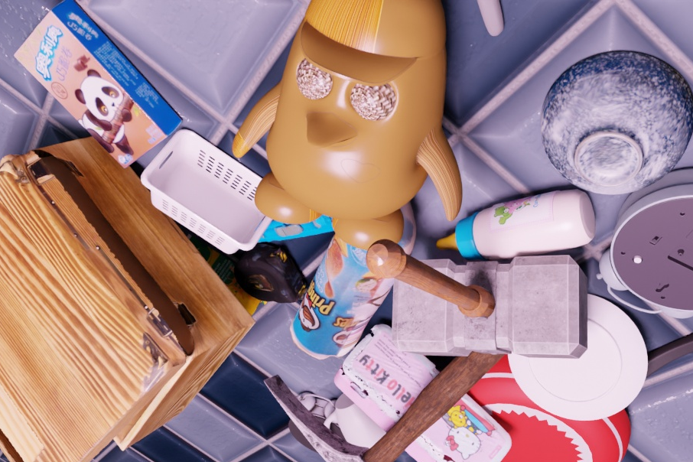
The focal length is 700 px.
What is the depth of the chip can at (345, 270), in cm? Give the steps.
Edge pixels: (407, 204), (323, 359)
Actual span across the view ≈ 18.2 cm
Span in pixels = sqrt((407 - 323)^2 + (359 - 204)^2) = 176 px
Depth = focal length * actual span / span in pixels = 700 * 18.2 / 176 = 72.4 cm
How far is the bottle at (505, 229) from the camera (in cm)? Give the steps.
Edge pixels: (436, 242), (594, 214)
Actual span across the view ≈ 14.4 cm
Span in pixels = sqrt((594 - 436)^2 + (242 - 214)^2) = 160 px
Depth = focal length * actual span / span in pixels = 700 * 14.4 / 160 = 63.0 cm
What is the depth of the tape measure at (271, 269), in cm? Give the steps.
Edge pixels: (235, 277), (305, 277)
Actual span across the view ≈ 7.9 cm
Span in pixels = 305 - 235 = 70 px
Depth = focal length * actual span / span in pixels = 700 * 7.9 / 70 = 79.0 cm
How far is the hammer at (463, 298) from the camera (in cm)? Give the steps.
Edge pixels: (368, 265), (587, 283)
Actual span across the view ≈ 16.7 cm
Span in pixels = sqrt((587 - 368)^2 + (283 - 265)^2) = 220 px
Depth = focal length * actual span / span in pixels = 700 * 16.7 / 220 = 53.1 cm
